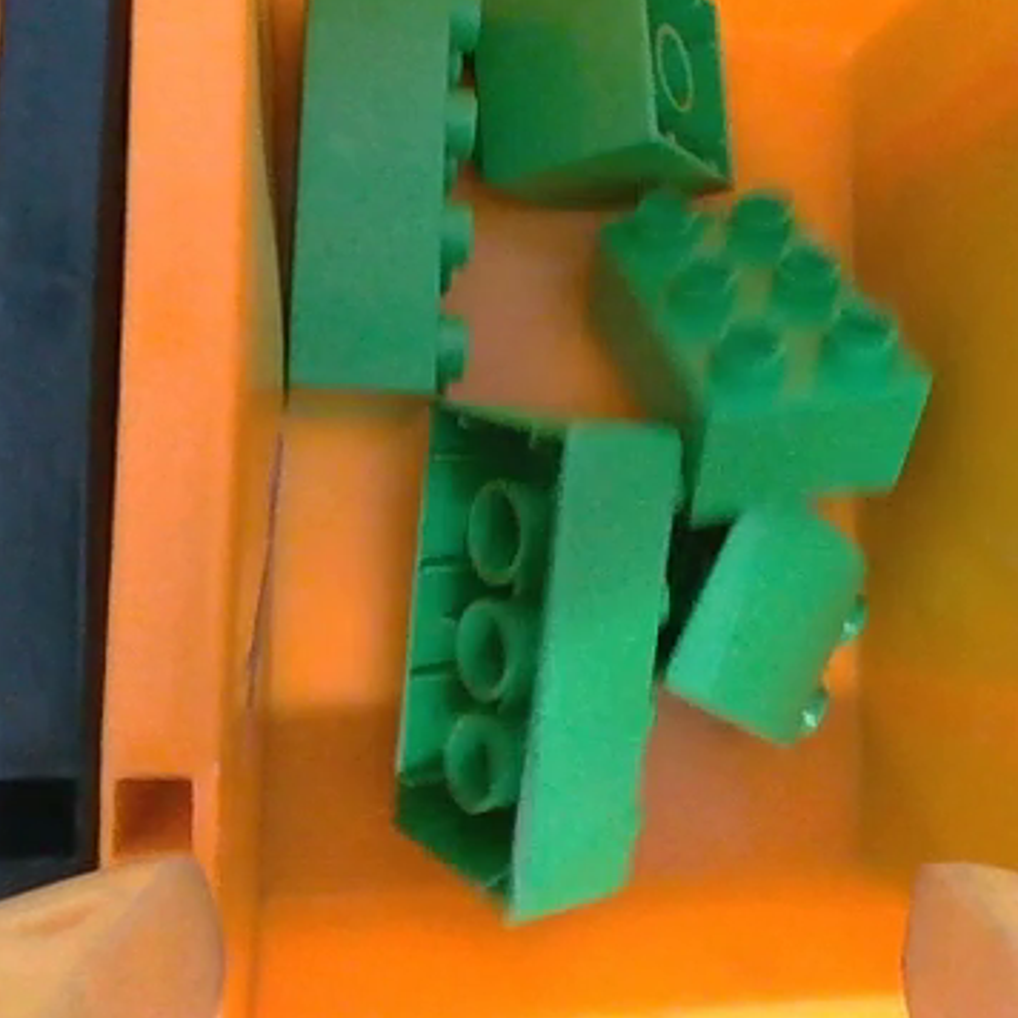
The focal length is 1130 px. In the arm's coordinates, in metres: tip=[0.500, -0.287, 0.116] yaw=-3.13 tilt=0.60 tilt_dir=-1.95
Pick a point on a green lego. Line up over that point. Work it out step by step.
Green lego: pixel (601, 81)
Where the gripper would land: (438, 801)
Error right in the picture ≈ 0.021 m
Error up in the picture ≈ 0.101 m
Picture right, in the arm's axes = (cos(yaw), sin(yaw)) = (cos(-3.13), sin(-3.13)) = (-1.000, -0.012)
Picture up, in the arm's axes = (-sin(yaw), cos(yaw)) = (0.012, -1.000)
Move = error right * picture right + error up * picture up = 0.021 * (-1.000, -0.012) + 0.101 * (0.012, -1.000) = (-0.020, -0.101) m
Goal = tip + move = (0.500, -0.287) + (-0.020, -0.101) = (0.480, -0.388) m
Length of the move = sqrt((-0.020)^2 + (-0.101)^2) = 0.103 m
Lined up already (within 0.02 m)? 0.103 >= 0.02, so no
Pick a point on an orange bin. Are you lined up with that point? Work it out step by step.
Orange bin: pixel (987, 10)
Where the gripper would land: (438, 801)
Error right in the picture ≈ 0.074 m
Error up in the picture ≈ 0.110 m
Picture right, in the arm's axes = (cos(yaw), sin(yaw)) = (cos(-3.13), sin(-3.13)) = (-1.000, -0.012)
Picture up, in the arm's axes = (-sin(yaw), cos(yaw)) = (0.012, -1.000)
Move = error right * picture right + error up * picture up = 0.074 * (-1.000, -0.012) + 0.110 * (0.012, -1.000) = (-0.073, -0.111) m
Goal = tip + move = (0.500, -0.287) + (-0.073, -0.111) = (0.427, -0.398) m
Length of the move = sqrt((-0.073)^2 + (-0.111)^2) = 0.133 m
Lined up (within 0.02 m)? 0.133 >= 0.02, so no
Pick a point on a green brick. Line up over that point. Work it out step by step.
Green brick: pixel (390, 27)
Where the gripper would land: (438, 801)
Error right in the picture ≈ -0.009 m
Error up in the picture ≈ 0.103 m
Picture right, in the arm's axes = (cos(yaw), sin(yaw)) = (cos(-3.13), sin(-3.13)) = (-1.000, -0.012)
Picture up, in the arm's axes = (-sin(yaw), cos(yaw)) = (0.012, -1.000)
Move = error right * picture right + error up * picture up = -0.009 * (-1.000, -0.012) + 0.103 * (0.012, -1.000) = (0.010, -0.103) m
Goal = tip + move = (0.500, -0.287) + (0.010, -0.103) = (0.510, -0.390) m
Length of the move = sqrt(0.010^2 + (-0.103)^2) = 0.103 m
Lined up already (within 0.02 m)? 0.103 >= 0.02, so no
